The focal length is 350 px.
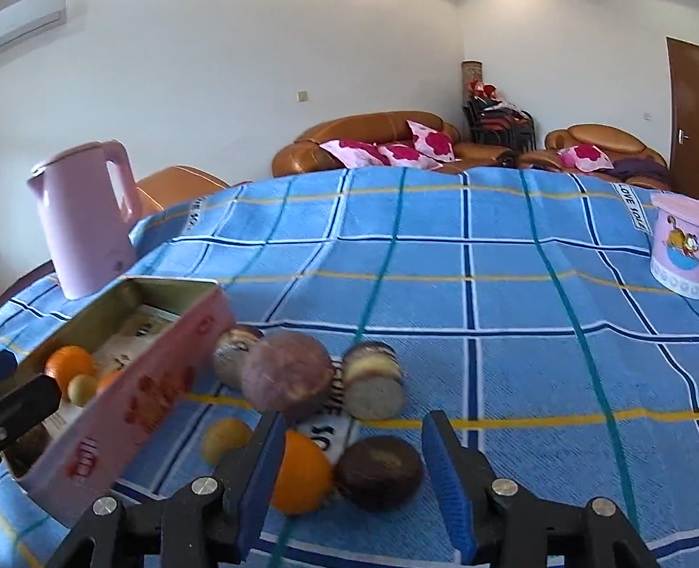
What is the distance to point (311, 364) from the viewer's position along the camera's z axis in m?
0.167

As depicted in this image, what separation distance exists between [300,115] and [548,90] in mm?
2834

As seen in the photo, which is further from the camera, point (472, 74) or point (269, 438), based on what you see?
point (472, 74)

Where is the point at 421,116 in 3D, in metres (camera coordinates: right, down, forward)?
(0.701, -1.685, 3.148)

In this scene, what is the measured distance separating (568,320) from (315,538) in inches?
8.45

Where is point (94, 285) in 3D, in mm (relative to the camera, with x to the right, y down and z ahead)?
(-367, -10, 407)

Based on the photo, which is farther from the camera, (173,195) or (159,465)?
(173,195)

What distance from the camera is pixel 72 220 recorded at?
0.369 m

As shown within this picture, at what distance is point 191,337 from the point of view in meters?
0.213

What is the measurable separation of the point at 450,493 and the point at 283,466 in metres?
0.075

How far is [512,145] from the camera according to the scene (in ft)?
10.823

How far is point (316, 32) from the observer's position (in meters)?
2.422

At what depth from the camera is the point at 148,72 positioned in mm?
1739

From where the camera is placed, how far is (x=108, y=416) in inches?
5.85

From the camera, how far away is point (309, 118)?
267.2cm

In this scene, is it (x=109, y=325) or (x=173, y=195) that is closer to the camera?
(x=109, y=325)

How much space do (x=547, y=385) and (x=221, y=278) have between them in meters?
0.326
